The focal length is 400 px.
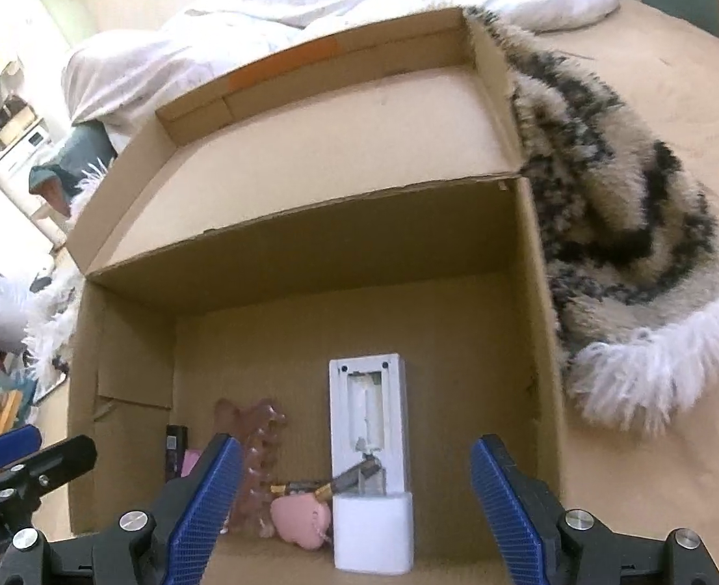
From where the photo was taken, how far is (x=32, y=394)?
1.202 metres

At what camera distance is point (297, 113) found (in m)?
0.271

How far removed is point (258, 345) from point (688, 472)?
0.304m

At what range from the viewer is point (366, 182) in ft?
0.581

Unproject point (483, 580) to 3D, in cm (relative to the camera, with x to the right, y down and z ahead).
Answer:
(5.8, 13.1, 14.3)

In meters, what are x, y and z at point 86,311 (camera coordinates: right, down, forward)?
(-0.186, 0.008, 0.228)

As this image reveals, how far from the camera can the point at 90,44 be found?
0.450 m

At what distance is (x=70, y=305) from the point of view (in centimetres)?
32.4

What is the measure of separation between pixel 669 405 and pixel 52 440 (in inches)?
61.36

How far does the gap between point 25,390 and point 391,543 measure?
1736mm

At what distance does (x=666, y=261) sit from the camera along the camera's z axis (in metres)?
0.205

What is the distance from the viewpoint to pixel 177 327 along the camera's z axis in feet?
1.027

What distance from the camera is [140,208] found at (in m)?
0.264

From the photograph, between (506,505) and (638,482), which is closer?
(506,505)

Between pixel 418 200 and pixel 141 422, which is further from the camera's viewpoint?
pixel 141 422

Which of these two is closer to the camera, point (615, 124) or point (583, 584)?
point (583, 584)

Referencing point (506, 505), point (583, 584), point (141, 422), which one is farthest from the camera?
point (141, 422)

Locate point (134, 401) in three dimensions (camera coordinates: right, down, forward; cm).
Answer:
(-16.7, 7.7, 25.4)

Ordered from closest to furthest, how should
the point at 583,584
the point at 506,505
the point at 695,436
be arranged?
the point at 583,584
the point at 506,505
the point at 695,436

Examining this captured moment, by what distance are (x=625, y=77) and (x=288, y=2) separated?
0.889 metres

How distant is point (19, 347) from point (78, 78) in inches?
65.48

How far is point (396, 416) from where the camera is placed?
8.40 inches

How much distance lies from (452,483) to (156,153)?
0.352m
